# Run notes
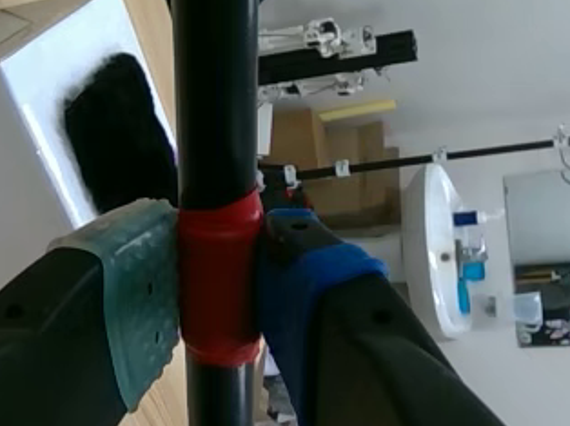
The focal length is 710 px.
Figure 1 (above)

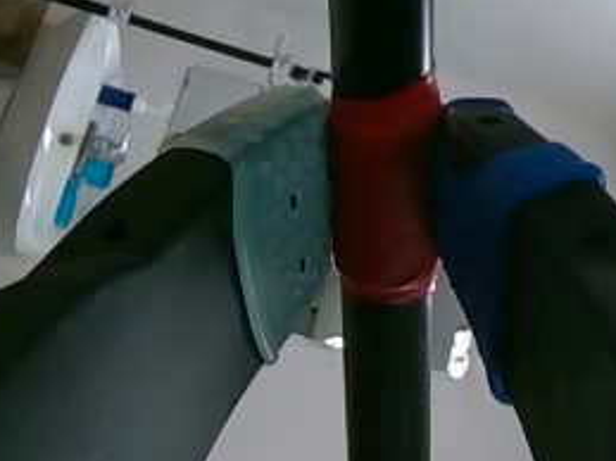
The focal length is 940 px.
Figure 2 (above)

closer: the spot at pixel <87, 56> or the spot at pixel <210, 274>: spot at pixel <210, 274>
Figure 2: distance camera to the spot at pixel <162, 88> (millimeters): 2631
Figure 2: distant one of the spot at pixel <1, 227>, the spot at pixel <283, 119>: spot at pixel <1, 227>
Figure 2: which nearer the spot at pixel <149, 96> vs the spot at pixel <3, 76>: spot at pixel <3, 76>
